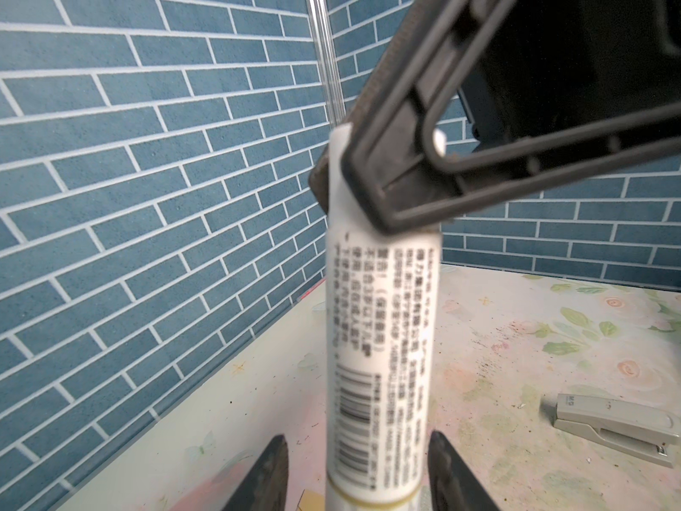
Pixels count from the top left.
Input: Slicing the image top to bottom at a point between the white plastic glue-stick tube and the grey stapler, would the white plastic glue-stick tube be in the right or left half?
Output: left
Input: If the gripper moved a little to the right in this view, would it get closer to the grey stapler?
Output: yes
